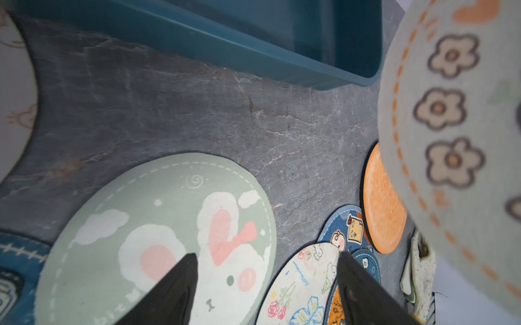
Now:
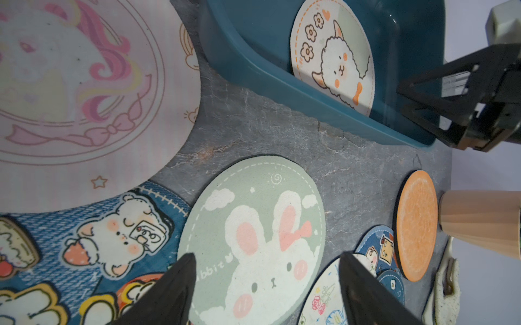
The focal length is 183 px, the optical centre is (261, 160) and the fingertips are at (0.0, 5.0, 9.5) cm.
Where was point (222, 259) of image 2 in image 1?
[120, 300]
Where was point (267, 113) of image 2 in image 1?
[168, 99]
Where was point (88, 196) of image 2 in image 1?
out of view
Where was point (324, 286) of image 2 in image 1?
[281, 288]
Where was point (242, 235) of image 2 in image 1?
[151, 262]
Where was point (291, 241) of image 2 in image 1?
[229, 251]
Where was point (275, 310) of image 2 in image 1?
out of view
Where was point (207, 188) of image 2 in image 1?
[76, 216]
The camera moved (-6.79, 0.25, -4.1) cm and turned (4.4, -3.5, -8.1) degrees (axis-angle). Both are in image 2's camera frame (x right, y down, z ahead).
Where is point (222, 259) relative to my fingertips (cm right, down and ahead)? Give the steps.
Match in image 1: (120, 300)
Lens distortion: small
Corrected for the turn = (120, 300) rotated by (-4.4, 3.5, 8.1) degrees = (110, 295)
Disparity in x = 110 - 222 = -112 px
Pixels from centre = 110 - 261 = -151 px
Depth = (focal length × move right - pixels from centre × move ahead) / disparity = (183 × (-6.79) - (-151) × (-4.1)) / (-112) = (-1242.57 - 619.1) / (-112) = -1861.67 / (-112) = 16.6 cm
Right of the camera ≈ -3.6 cm
Down from the camera ≈ 8.5 cm
Offset = (right, down, depth) - fingertips = (-3.6, 8.5, 16.6) - (0.0, 5.0, 9.5) = (-3.6, 3.5, 7.1) cm
Between the fingers? no
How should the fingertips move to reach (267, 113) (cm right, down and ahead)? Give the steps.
Match in image 1: (168, 99)
Lens distortion: small
Corrected for the turn = (168, 99) rotated by (-4.4, 3.5, 8.1) degrees = (192, 105)
Disparity in x = 192 - 267 = -75 px
Pixels from centre = 192 - 261 = -69 px
Depth = (focal length × move right - pixels from centre × move ahead) / disparity = (183 × (-6.79) - (-69) × (-4.1)) / (-75) = (-1242.57 - 282.9) / (-75) = -1525.47 / (-75) = 20.3 cm
Right of the camera ≈ 0.6 cm
Down from the camera ≈ -4.8 cm
Offset = (right, down, depth) - fingertips = (0.6, -4.8, 20.3) - (0.0, 5.0, 9.5) = (0.6, -9.8, 10.8) cm
Between the fingers? no
